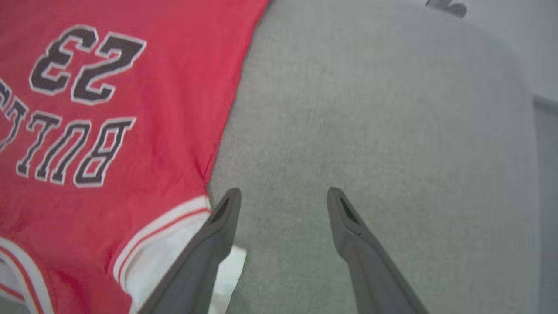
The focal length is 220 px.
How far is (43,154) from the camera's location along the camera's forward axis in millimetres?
187

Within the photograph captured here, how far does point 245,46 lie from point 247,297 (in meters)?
0.24

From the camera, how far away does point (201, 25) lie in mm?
228

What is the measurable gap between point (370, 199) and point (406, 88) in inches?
5.03

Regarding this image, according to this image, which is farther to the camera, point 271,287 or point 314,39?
point 314,39

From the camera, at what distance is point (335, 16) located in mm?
248

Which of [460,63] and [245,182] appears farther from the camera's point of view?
[460,63]

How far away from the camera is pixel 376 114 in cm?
21.2

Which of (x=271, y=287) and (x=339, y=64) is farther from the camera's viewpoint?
(x=339, y=64)

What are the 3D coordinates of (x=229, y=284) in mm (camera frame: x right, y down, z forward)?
(-37, 99, 162)

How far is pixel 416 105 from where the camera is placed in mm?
220

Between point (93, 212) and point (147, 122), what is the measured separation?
0.09 metres

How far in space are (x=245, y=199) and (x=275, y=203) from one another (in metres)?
0.03

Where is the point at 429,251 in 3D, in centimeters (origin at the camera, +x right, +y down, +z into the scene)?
(13.0, 8.2, 18.1)

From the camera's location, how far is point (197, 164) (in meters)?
0.19

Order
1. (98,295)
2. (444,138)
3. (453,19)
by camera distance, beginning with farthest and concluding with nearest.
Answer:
1. (453,19)
2. (444,138)
3. (98,295)

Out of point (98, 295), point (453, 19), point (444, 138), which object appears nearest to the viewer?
point (98, 295)

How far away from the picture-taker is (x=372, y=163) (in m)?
0.20

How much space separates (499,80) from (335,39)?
0.699 ft

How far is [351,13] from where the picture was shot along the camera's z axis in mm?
253

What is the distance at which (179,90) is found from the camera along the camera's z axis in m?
0.20

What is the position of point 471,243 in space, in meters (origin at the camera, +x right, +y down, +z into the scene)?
(0.175, 0.080, 0.187)

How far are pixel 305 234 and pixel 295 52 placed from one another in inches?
7.15
